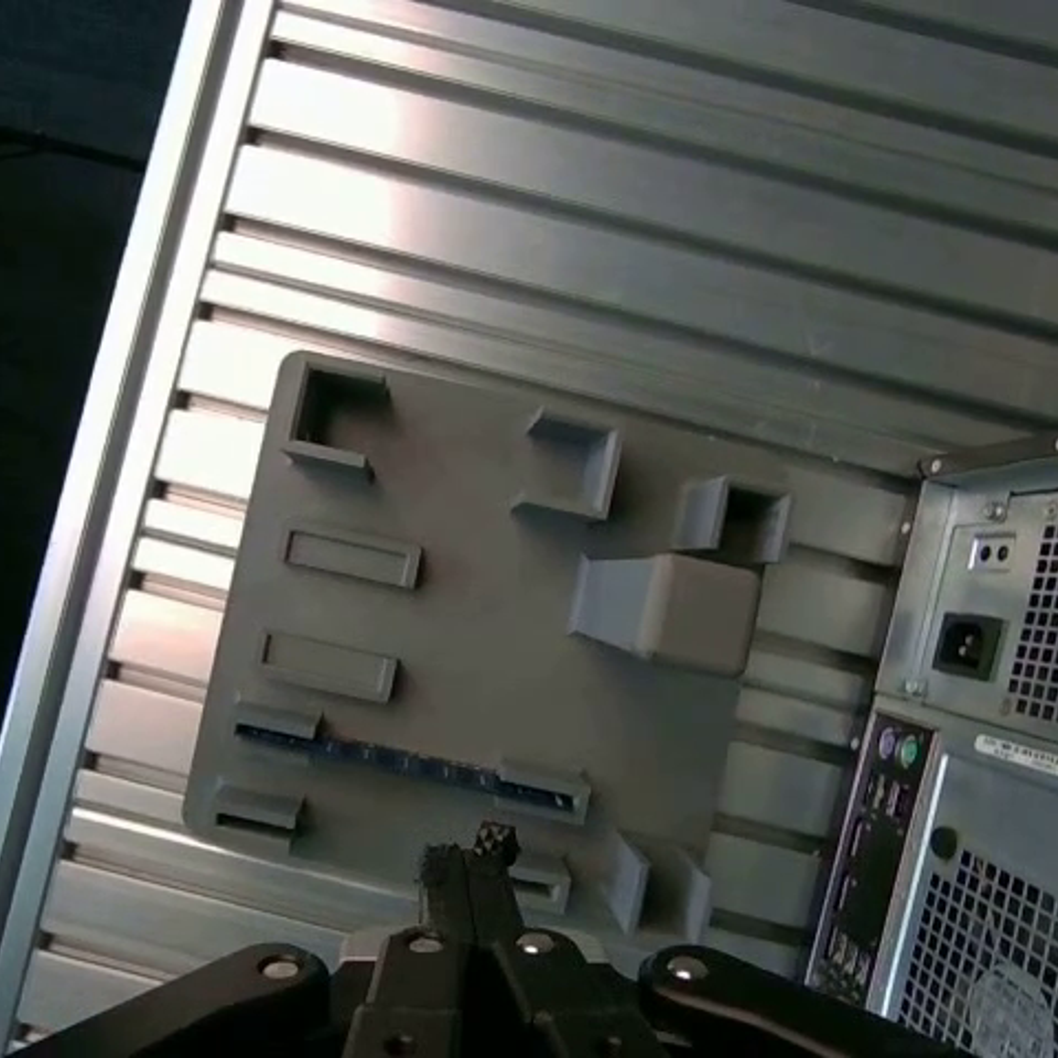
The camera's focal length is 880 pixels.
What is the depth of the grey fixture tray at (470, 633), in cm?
36.9
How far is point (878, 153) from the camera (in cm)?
37.6
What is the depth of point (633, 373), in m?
0.37
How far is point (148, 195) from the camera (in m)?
0.38
